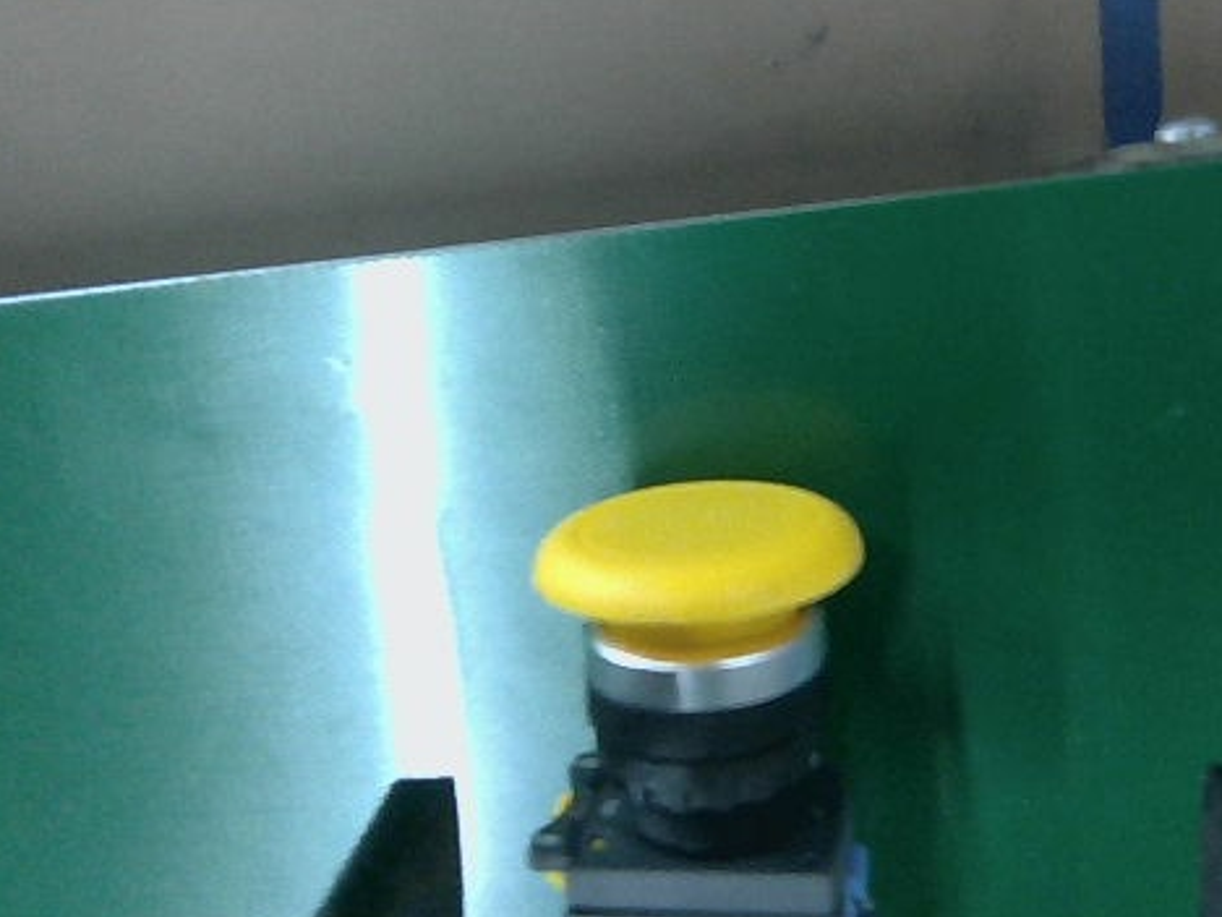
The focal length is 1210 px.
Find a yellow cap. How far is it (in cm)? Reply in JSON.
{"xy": [690, 570], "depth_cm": 14.4}
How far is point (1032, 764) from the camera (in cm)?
16.5
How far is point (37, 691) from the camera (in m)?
0.186
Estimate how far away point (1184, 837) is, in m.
0.163
